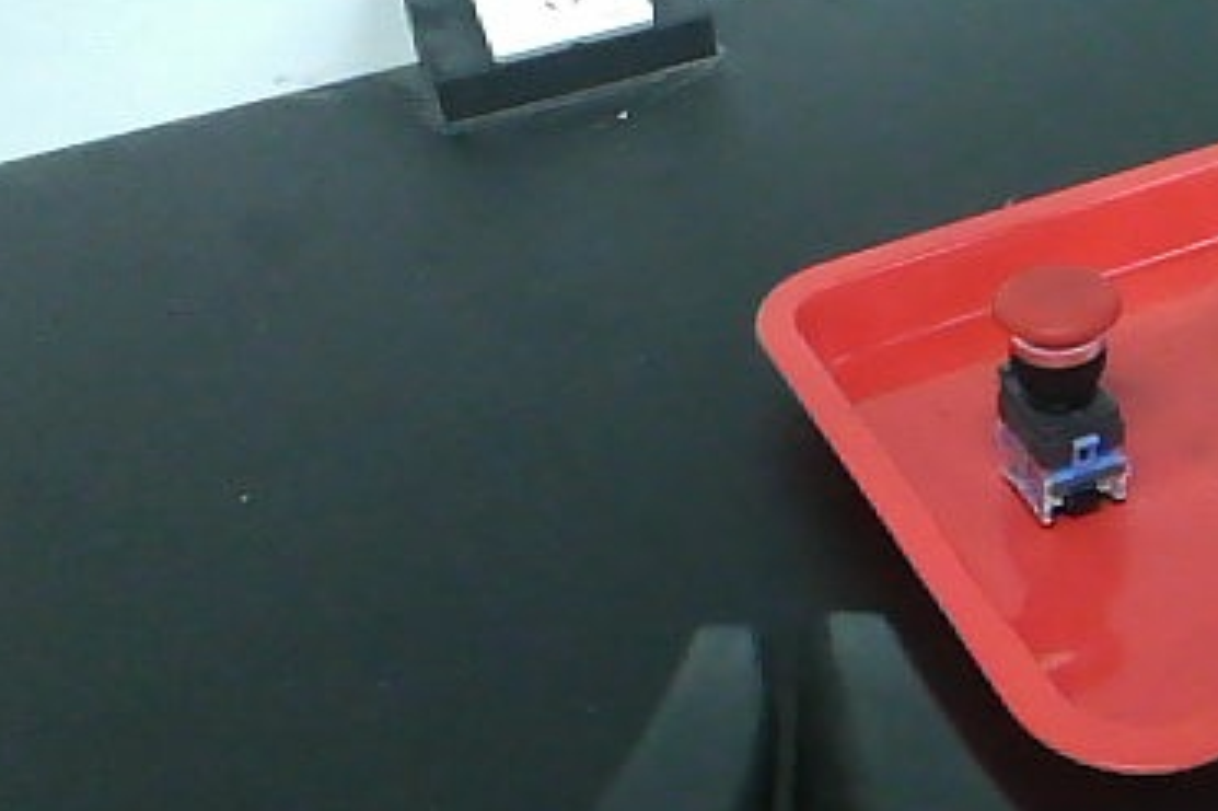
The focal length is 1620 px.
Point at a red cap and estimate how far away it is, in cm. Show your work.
Position in the image: (1055, 313)
Opposite edges: (996, 316), (1117, 316)
Apparent size = 1117 - 996 = 121 px
Real size ≈ 3.6 cm
Distance from the camera = focal length × real size / apparent size = 1620 × 3.6 / 121 = 48.2 cm
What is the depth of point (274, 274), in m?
0.717
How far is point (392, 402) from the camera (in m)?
0.624
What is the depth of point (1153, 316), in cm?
60.4
